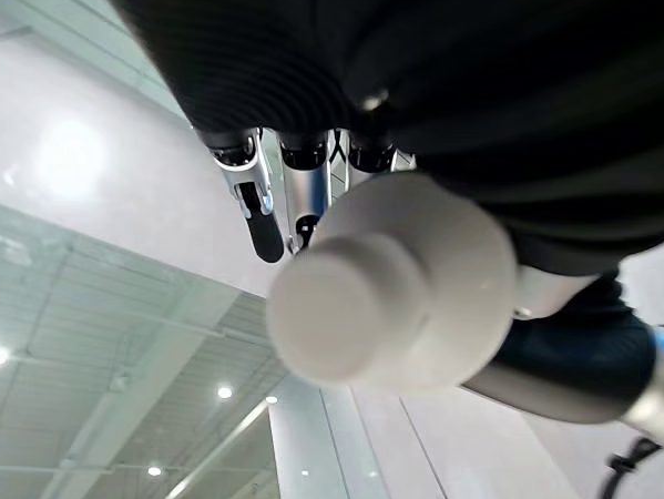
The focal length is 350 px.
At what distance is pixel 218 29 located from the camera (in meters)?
0.063

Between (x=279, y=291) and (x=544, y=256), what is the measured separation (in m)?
0.062

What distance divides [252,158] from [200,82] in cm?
4.4

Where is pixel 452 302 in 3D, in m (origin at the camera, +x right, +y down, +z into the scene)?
(0.030, 0.013, 0.086)

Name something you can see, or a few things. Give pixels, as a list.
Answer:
- white cap (387, 286)

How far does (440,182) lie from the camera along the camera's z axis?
7.0 cm

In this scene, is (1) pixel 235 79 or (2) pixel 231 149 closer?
(1) pixel 235 79

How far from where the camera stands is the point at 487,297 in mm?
84

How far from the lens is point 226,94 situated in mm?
78

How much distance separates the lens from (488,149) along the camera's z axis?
0.200 ft

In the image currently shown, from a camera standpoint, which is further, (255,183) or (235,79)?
(255,183)

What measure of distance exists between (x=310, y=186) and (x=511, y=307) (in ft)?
0.271

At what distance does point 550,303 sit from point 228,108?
99 millimetres

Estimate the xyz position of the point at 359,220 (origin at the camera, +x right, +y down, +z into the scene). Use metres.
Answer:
(0.008, -0.008, 0.097)

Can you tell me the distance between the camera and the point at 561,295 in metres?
0.095

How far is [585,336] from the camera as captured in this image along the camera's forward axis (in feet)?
0.478

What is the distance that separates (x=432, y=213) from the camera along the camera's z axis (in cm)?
8.8

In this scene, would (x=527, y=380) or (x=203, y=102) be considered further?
(x=527, y=380)
